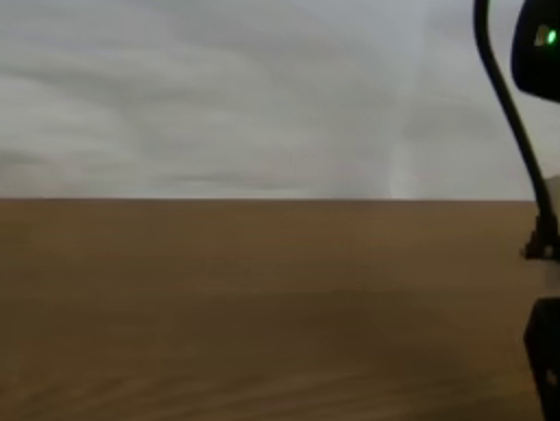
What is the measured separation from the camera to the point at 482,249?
0.61 meters

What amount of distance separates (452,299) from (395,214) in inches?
5.96

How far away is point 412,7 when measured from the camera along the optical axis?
626 millimetres

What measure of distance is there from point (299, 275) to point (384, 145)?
0.19m

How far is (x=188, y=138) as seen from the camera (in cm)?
63.5

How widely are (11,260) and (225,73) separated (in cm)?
23.8

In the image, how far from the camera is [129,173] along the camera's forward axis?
63.6 cm

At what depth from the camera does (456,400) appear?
0.41 m

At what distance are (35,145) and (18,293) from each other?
176 mm

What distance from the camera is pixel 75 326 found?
0.45 m

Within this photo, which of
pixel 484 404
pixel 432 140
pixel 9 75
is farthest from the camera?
pixel 432 140

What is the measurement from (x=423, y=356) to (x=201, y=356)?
143 millimetres

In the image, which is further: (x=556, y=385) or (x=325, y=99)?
(x=325, y=99)

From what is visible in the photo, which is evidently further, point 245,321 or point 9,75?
point 9,75

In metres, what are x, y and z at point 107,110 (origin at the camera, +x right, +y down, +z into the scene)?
(-0.148, -0.085, 0.611)

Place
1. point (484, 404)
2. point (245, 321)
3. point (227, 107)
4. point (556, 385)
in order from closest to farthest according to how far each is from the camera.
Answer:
1. point (556, 385)
2. point (484, 404)
3. point (245, 321)
4. point (227, 107)

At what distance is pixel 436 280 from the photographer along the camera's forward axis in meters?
0.55

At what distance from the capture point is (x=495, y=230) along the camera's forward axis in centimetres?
65.0

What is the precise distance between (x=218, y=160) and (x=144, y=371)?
0.28m

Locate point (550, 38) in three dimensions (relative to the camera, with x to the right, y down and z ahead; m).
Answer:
(0.098, -0.062, 0.268)

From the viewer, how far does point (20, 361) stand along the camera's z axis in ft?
1.34

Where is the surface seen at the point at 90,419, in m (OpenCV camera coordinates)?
(-0.102, 0.113, 0.367)

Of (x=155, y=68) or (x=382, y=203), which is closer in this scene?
(x=155, y=68)
